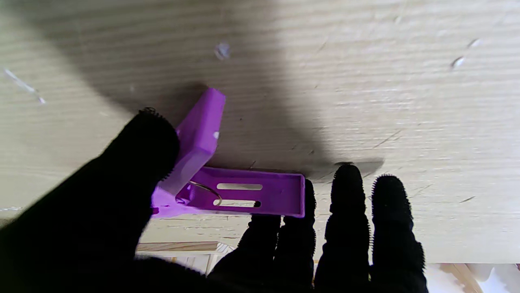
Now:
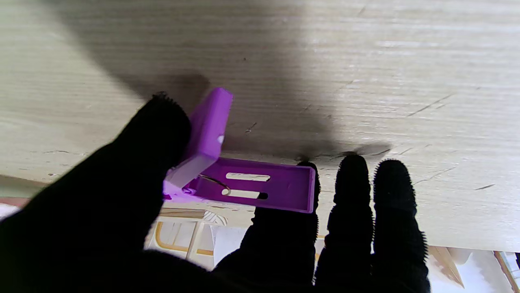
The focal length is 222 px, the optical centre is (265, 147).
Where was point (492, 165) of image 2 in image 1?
[463, 178]
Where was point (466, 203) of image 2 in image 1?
[458, 214]
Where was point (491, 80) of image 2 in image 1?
[427, 115]
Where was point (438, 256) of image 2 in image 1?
[458, 274]
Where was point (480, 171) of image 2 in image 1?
[456, 184]
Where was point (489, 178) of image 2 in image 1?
[467, 189]
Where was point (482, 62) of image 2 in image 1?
[413, 104]
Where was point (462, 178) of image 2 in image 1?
[442, 191]
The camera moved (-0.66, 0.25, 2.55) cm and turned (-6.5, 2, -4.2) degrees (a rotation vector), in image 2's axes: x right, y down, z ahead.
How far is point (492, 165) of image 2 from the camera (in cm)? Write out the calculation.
Same point in image 1: (463, 178)
Lens distortion: small
Corrected for the turn = (463, 178) rotated by (6.5, -2, 4.2) degrees = (445, 166)
Parallax in x = 445 - 492 = -47 px
Pixels from centre = 445 - 265 = 180 px
Depth = (focal length · move right - pixels from centre · move ahead) / parallax = (222 · (-0.66) - 180 · 2.55) / (-47) = (-146.52 - 459) / (-47) = -605.52 / (-47) = 12.9 cm
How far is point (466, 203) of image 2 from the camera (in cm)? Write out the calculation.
Same point in image 1: (458, 214)
Lens distortion: small
Corrected for the turn = (458, 214) rotated by (6.5, -2, 4.2) degrees = (435, 199)
Parallax in x = 435 - 466 = -31 px
Pixels from centre = 435 - 265 = 170 px
Depth = (focal length · move right - pixels from centre · move ahead) / parallax = (222 · (-0.66) - 170 · 2.55) / (-31) = (-146.52 - 433.5) / (-31) = -580.02 / (-31) = 18.7 cm
